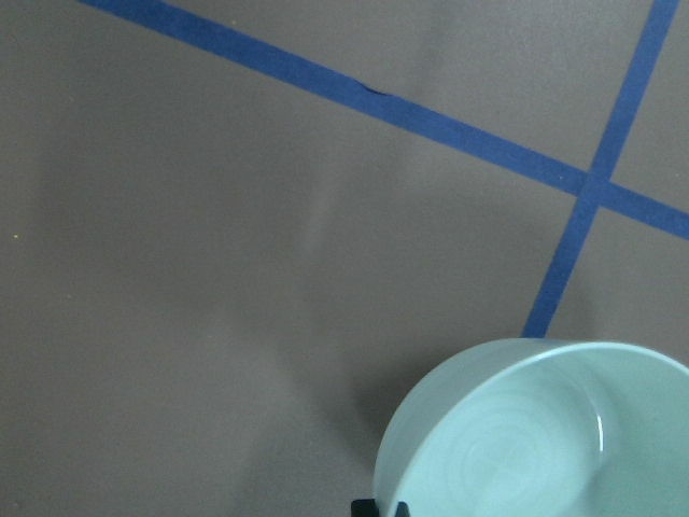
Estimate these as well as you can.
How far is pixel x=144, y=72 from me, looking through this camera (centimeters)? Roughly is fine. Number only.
17
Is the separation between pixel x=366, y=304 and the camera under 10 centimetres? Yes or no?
no
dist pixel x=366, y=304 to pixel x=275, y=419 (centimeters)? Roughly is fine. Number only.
6
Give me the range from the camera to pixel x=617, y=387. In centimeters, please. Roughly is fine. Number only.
19
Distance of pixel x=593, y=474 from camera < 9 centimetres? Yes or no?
no
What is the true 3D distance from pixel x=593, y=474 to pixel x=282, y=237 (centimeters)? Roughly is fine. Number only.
16
